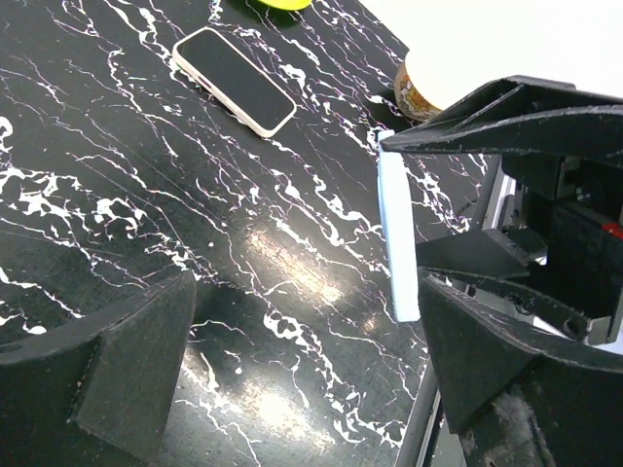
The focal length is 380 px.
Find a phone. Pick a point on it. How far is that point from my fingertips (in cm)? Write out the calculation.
Where the fingertips would meet: pixel (308, 286), depth: about 14.9 cm
Phone: pixel (204, 53), depth: about 45.3 cm
Forward = object depth - fingertip depth = 45.3 - 14.9 = 30.4 cm
Right of the fingertips: about -12.8 cm
Down from the fingertips: about -23.9 cm
Total distance = sqrt(forward^2 + right^2 + down^2) = sqrt(30.4^2 + (-12.8)^2 + (-23.9)^2) = 40.7 cm
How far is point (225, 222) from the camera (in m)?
0.401
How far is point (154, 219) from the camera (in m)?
0.367
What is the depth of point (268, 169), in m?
0.450
